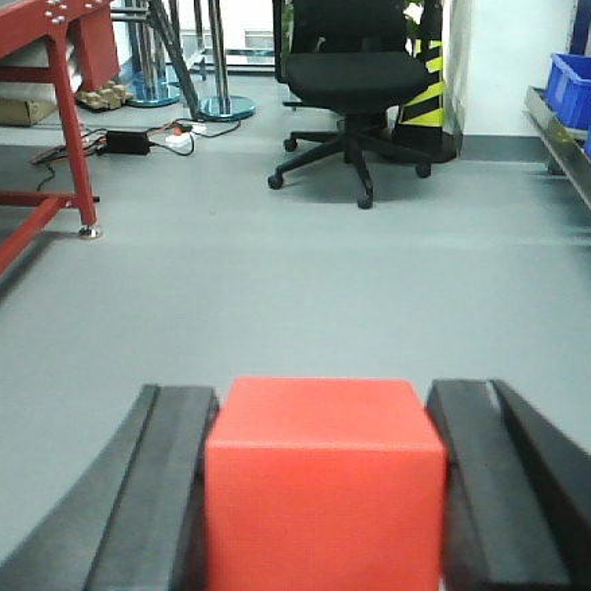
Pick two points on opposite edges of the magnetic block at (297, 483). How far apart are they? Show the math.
Physical span ≈ 3.2 cm
Edges: (206, 483), (443, 483)
Span in pixels = 443 - 206 = 237 px
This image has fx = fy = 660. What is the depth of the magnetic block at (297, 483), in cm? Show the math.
Depth = focal length × physical span / span in pixels = 660 × 3.2 / 237 = 8.9 cm
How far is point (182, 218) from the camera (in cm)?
235.7
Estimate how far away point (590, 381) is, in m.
1.608
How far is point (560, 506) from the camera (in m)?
0.077
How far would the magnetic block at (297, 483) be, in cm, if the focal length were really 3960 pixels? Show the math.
Depth = focal length × physical span / span in pixels = 3960 × 3.2 / 237 = 53.5 cm
